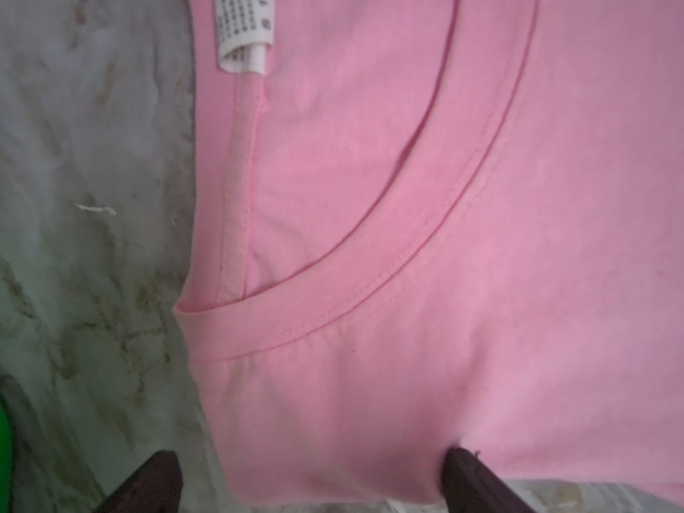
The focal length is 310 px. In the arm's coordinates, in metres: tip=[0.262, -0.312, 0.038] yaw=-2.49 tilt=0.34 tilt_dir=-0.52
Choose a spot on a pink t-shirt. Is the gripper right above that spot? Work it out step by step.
Pink t-shirt: at (478, 271)
Where the gripper would land: (319, 440)
Error right in the image ≈ 0.046 m
Error up in the image ≈ 0.054 m
Image right, in the arm's axes = (cos(yaw), sin(yaw)) = (cos(-2.49), sin(-2.49)) = (-0.795, -0.606)
Image up, in the arm's axes = (-sin(yaw), cos(yaw)) = (0.606, -0.795)
Move = error right × image right + error up × image up = 0.046 × (-0.795, -0.606) + 0.054 × (0.606, -0.795) = (-0.004, -0.071) m
Target = tip + move = (0.262, -0.312) + (-0.004, -0.071) = (0.258, -0.383) m
Distance to move = √((-0.004)² + (-0.071)²) = 0.071 m
Lined up (within 0.02 m)? 0.071 ≥ 0.02, so no
